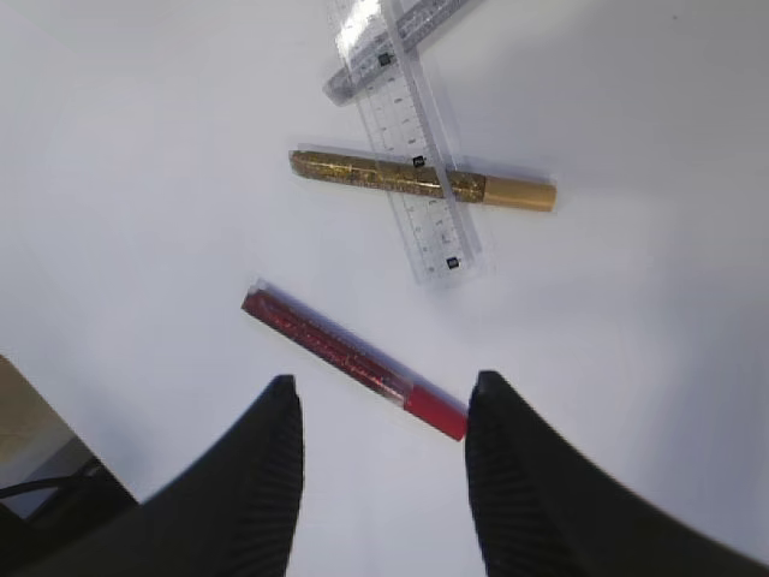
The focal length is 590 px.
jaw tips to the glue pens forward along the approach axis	17 centimetres
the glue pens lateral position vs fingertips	Right by 2 centimetres
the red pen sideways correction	Left by 1 centimetre
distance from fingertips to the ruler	19 centimetres
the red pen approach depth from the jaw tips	15 centimetres
